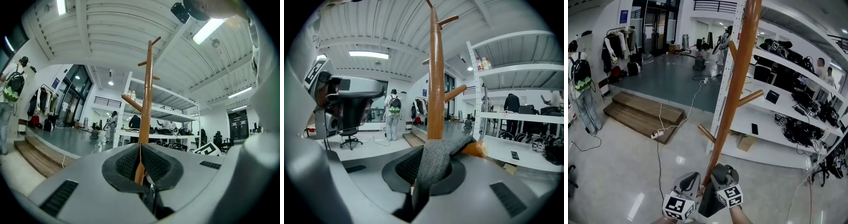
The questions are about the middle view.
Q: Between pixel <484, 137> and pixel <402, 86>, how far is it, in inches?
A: About 146.1 inches
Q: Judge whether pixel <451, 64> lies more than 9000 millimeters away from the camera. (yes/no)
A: No
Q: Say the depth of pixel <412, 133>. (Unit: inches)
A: About 113.5 inches
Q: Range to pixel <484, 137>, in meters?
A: About 0.726 meters
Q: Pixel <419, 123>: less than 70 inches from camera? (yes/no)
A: No
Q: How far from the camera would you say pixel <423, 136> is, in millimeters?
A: About 2384 millimeters
